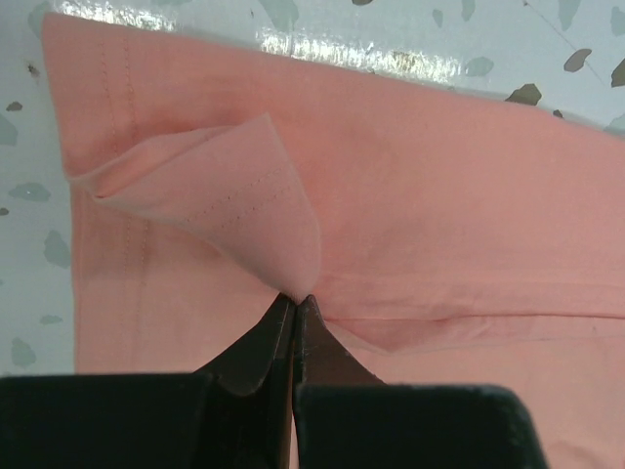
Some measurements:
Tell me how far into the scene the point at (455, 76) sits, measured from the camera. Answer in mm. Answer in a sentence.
The point at (455, 76) appears at a camera distance of 166 millimetres.

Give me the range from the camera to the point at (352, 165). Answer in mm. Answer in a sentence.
The point at (352, 165) lies at roughly 171 millimetres from the camera.

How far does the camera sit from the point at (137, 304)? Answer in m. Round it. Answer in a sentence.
The camera is separated from the point at (137, 304) by 0.17 metres.

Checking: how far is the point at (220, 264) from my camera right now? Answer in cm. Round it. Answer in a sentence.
From the lens, the point at (220, 264) is about 17 centimetres away.

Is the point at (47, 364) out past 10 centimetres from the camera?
yes

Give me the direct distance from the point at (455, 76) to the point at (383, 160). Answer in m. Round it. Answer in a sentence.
The Euclidean distance from the point at (455, 76) to the point at (383, 160) measures 0.05 metres.

